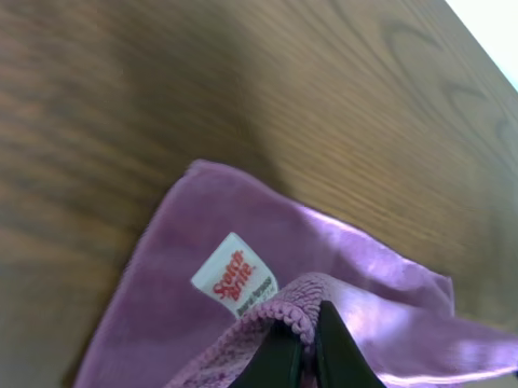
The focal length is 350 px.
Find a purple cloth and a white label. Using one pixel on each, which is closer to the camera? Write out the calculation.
Purple cloth: at (425, 348), depth ≈ 23.6 cm
White label: at (233, 278), depth ≈ 19.6 cm
Depths: 19.6 < 23.6
Closer: white label
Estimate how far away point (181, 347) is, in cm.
17.2
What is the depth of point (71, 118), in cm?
15.2
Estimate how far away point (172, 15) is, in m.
0.185
